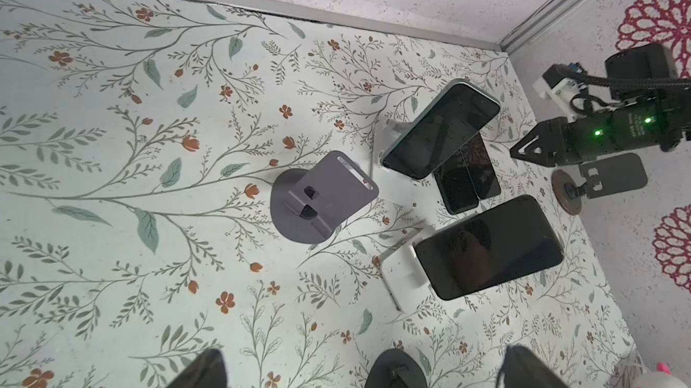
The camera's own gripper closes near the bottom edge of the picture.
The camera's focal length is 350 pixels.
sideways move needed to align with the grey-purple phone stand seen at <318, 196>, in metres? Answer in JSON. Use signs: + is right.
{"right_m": -0.047}

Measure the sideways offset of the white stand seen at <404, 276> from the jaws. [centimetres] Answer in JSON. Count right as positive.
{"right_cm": 4.7}

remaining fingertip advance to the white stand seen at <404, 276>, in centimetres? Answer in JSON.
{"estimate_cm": 26.4}

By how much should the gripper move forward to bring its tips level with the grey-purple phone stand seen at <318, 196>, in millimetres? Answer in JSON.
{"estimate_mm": 234}

